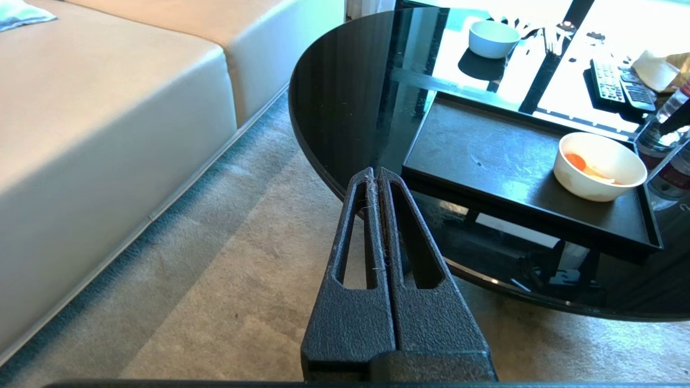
Operator: For this image, determine the depth of pixel <415, 167>.
Robot: 55.9 cm.
Operator: In three-dimensional space, how far apart are pixel <675, 145> and pixel <319, 160>?
Robot: 66.0 cm.
Operator: Find the depth of pixel <523, 23>.
Robot: 102.9 cm.
Operator: If you stretched a string from pixel <563, 178> straight to pixel <523, 23>, how long would it be?
Robot: 70.3 cm.
Operator: Let me check the distance from pixel <139, 268> to pixel <415, 167>.
Robot: 75.9 cm.
Operator: Pixel <563, 178> — depth?
Robot: 53.6 cm.
Operator: Quick one: depth of pixel <282, 163>?
Robot: 120.6 cm.
Operator: Given pixel <319, 160> and pixel <139, 268>, return the one closer to the camera.
Robot: Pixel <319, 160>.
